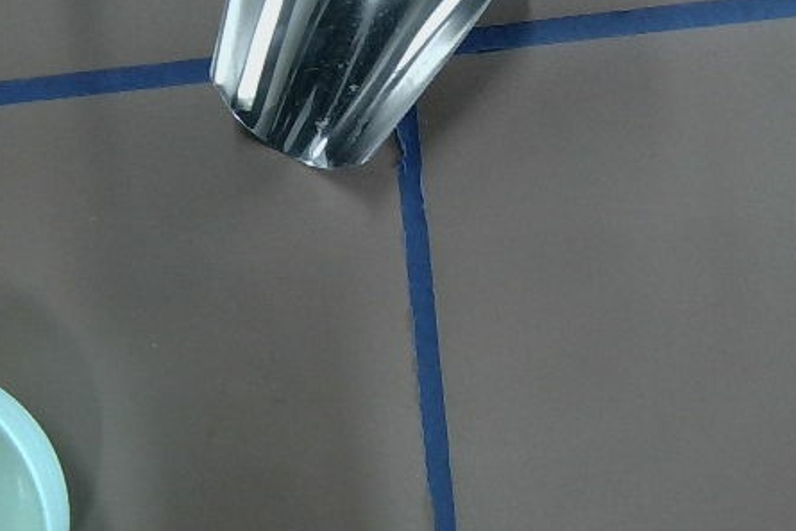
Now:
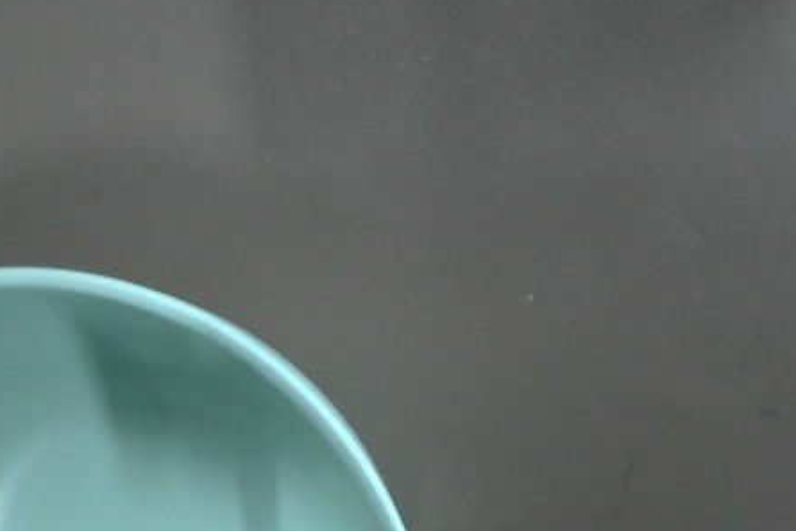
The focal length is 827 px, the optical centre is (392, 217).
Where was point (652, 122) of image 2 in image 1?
[212, 248]
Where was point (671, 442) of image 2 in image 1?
[231, 418]
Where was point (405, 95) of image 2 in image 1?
[82, 239]
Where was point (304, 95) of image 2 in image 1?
[29, 241]
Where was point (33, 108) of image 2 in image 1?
out of view
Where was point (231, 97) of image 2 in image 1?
out of view
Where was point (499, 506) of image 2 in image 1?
[145, 457]
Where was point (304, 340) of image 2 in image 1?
[37, 374]
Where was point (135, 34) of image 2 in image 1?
out of view
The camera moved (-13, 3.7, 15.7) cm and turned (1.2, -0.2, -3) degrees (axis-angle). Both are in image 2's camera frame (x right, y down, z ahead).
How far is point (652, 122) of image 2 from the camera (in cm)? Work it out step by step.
Same point in image 1: (212, 248)
Lens distortion: small
Corrected for the turn = (212, 248) rotated by (-1.2, 0.2, 3) degrees = (213, 256)
Parallax in x = 213 − 652 = -439 px
Pixels from centre = 213 − 392 = -179 px
Depth = (focal length × move right − pixels from centre × move ahead) ÷ parallax = (827 × (-13) − (-179) × 15.7) ÷ (-439) = (-10751 − (-2810.3)) ÷ (-439) = -7940.7 ÷ (-439) = 18.1 cm
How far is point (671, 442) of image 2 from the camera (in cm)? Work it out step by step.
Same point in image 1: (231, 418)
Lens distortion: small
Corrected for the turn = (231, 418) rotated by (-1.2, 0.2, 3) degrees = (222, 428)
Parallax in x = 222 − 671 = -449 px
Pixels from centre = 222 − 392 = -170 px
Depth = (focal length × move right − pixels from centre × move ahead) ÷ parallax = (827 × (-13) − (-170) × 15.7) ÷ (-449) = (-10751 − (-2669)) ÷ (-449) = -8082 ÷ (-449) = 18.0 cm
